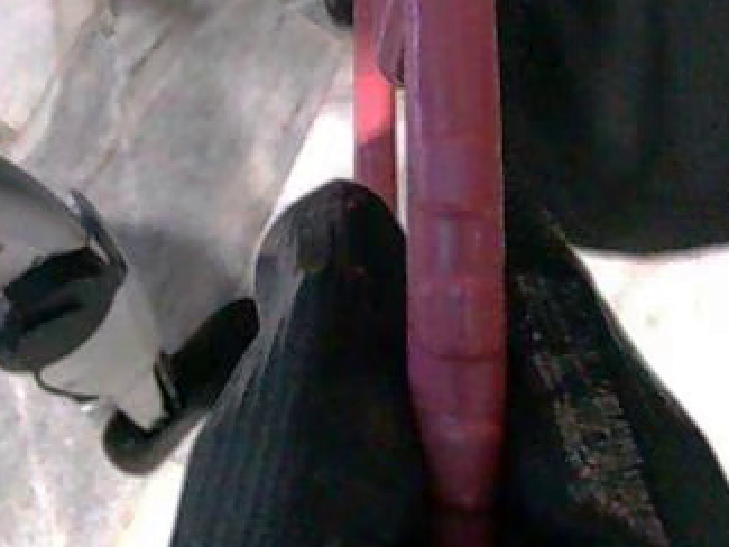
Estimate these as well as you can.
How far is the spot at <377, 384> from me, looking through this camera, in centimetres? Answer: ~6.3 cm.
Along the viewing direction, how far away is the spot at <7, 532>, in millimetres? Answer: ~780 mm.
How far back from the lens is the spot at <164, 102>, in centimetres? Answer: ~86.6 cm.
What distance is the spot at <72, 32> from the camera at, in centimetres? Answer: ~90.8 cm.
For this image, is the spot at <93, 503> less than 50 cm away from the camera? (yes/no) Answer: No.
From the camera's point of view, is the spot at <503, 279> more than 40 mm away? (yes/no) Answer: Yes.
